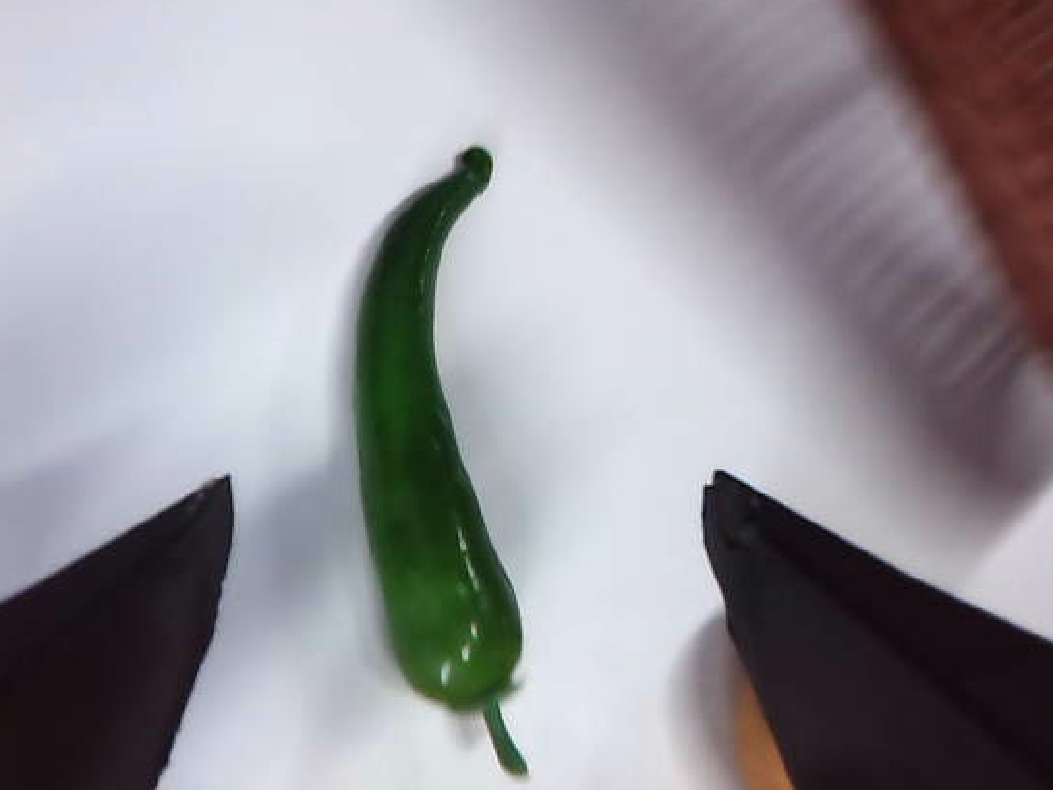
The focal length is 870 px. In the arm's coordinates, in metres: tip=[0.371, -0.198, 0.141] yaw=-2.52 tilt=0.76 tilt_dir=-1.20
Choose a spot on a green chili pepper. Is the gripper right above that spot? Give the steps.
Green chili pepper: pixel (418, 483)
Spot straight below the gripper: (389, 569)
Error right in the image ≈ 0.006 m
Error up in the image ≈ 0.020 m
Image right, in the arm's axes = (cos(yaw), sin(yaw)) = (cos(-2.52), sin(-2.52)) = (-0.813, -0.582)
Image up, in the arm's axes = (-sin(yaw), cos(yaw)) = (0.582, -0.813)
Move = error right * image right + error up * image up = 0.006 * (-0.813, -0.582) + 0.020 * (0.582, -0.813) = (0.007, -0.020) m
New position = tip + move = (0.371, -0.198) + (0.007, -0.020) = (0.378, -0.218) m
Distance to move = sqrt(0.007^2 + (-0.020)^2) = 0.021 m
Lined up (within 0.02 m)? 0.021 >= 0.02, so no
